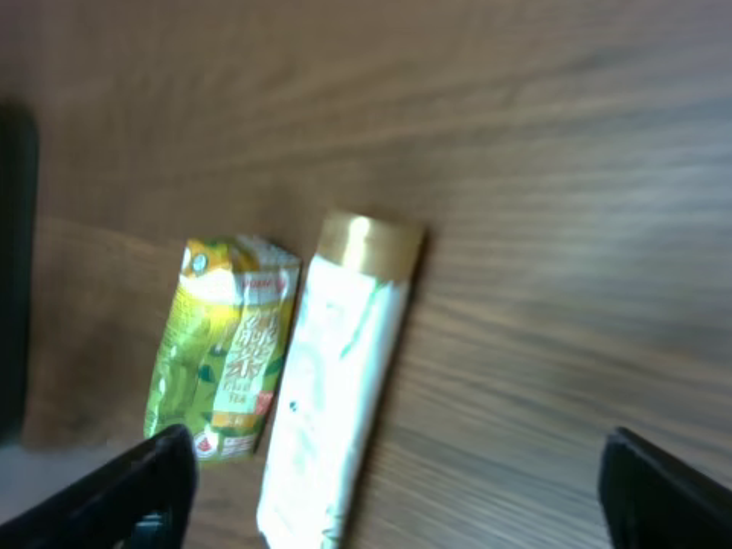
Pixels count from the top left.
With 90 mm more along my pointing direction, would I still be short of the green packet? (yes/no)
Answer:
Yes
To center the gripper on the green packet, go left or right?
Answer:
left
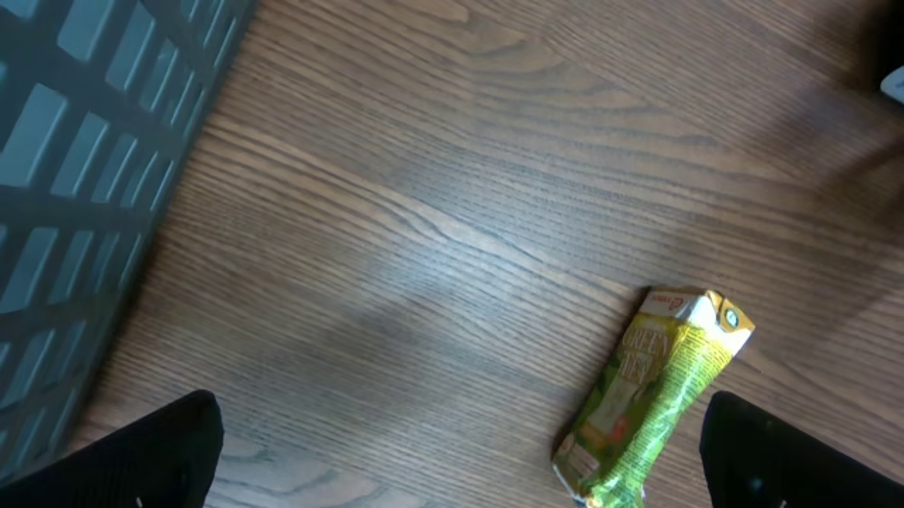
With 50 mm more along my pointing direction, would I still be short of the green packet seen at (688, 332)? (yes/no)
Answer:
Yes
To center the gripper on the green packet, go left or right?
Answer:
right
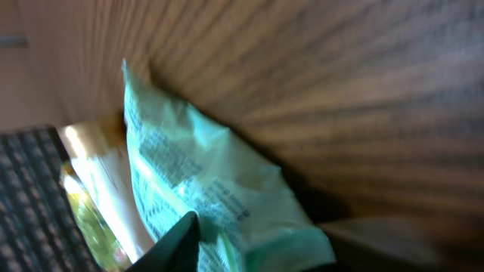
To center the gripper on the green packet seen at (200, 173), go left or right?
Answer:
left
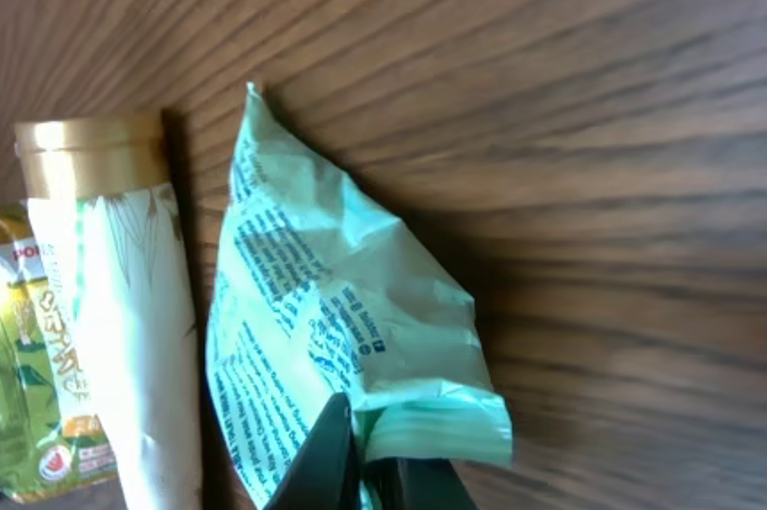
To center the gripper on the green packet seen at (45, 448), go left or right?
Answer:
left
